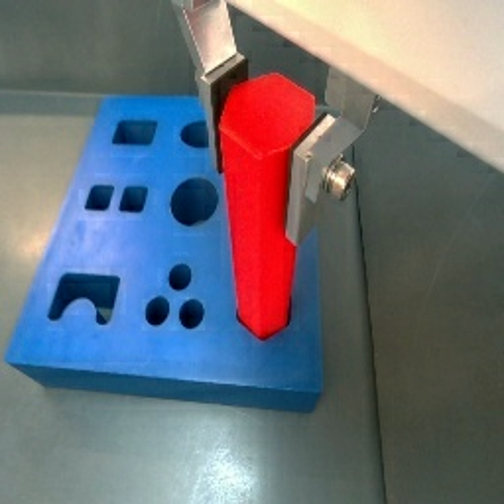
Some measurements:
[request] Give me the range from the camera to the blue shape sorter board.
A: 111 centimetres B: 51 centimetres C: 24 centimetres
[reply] C
